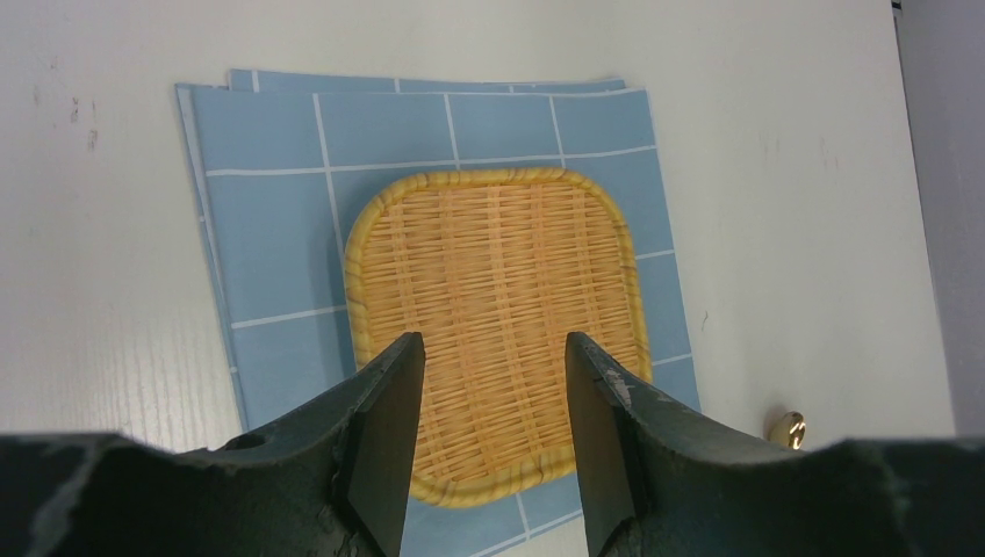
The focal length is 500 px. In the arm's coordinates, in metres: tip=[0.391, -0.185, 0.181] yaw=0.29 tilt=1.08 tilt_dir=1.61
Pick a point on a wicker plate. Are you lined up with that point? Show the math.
Wicker plate: at (490, 261)
Going straight down, the gripper lands at: (381, 347)
Offset right in the image ≈ 0.067 m
Offset up in the image ≈ 0.055 m
Image right, in the arm's axes = (cos(yaw), sin(yaw)) = (cos(0.29), sin(0.29)) = (0.958, 0.286)
Image up, in the arm's axes = (-sin(yaw), cos(yaw)) = (-0.286, 0.958)
Move = offset right * image right + offset up * image up = 0.067 * (0.958, 0.286) + 0.055 * (-0.286, 0.958) = (0.048, 0.072) m
Target = tip + move = (0.391, -0.185) + (0.048, 0.072) = (0.439, -0.113) m
Length of the move = sqrt(0.048^2 + 0.072^2) = 0.087 m
Lined up (within 0.02 m)? 0.087 >= 0.02, so no
